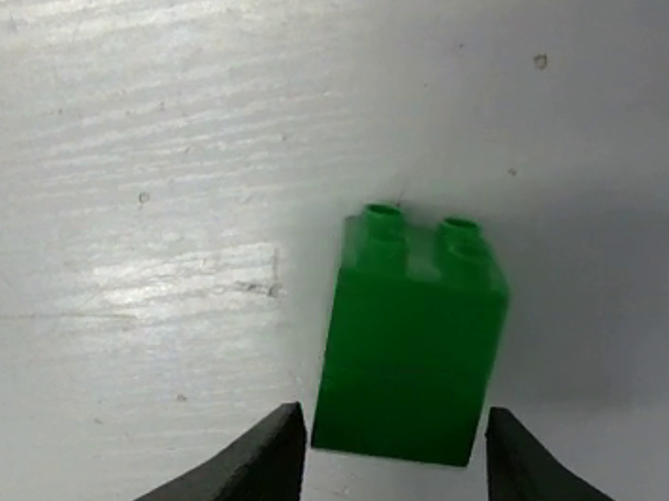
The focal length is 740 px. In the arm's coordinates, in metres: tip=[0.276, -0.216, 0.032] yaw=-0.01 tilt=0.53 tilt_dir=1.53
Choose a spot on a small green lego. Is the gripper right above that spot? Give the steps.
Small green lego: pixel (409, 338)
Going straight down, the gripper lands at: (392, 419)
Error right in the picture ≈ 0.004 m
Error up in the picture ≈ 0.022 m
Picture right, in the arm's axes = (cos(yaw), sin(yaw)) = (cos(-0.01), sin(-0.01)) = (1.000, -0.010)
Picture up, in the arm's axes = (-sin(yaw), cos(yaw)) = (0.010, 1.000)
Move = error right × picture right + error up × picture up = 0.004 × (1.000, -0.010) + 0.022 × (0.010, 1.000) = (0.004, 0.022) m
New position = tip + move = (0.276, -0.216) + (0.004, 0.022) = (0.280, -0.194) m
Distance to move = √(0.004² + 0.022²) = 0.022 m
Lined up (within 0.02 m)? 0.022 ≥ 0.02, so no
